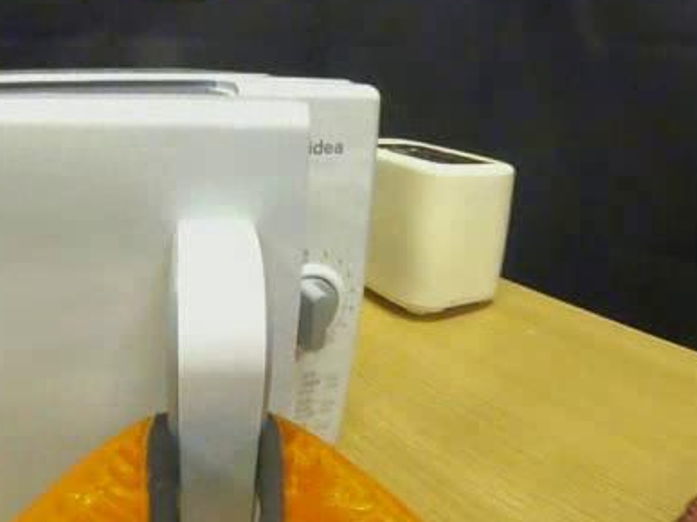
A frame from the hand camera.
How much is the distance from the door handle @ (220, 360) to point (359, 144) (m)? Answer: Estimated: 0.148 m.
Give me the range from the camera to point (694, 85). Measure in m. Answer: Looks like 0.749 m.
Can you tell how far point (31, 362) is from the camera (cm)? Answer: I'd estimate 14.0 cm.
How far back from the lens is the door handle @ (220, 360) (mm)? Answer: 122 mm, roughly.
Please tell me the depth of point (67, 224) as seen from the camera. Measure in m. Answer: About 0.128 m.
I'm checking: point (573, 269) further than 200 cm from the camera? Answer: no
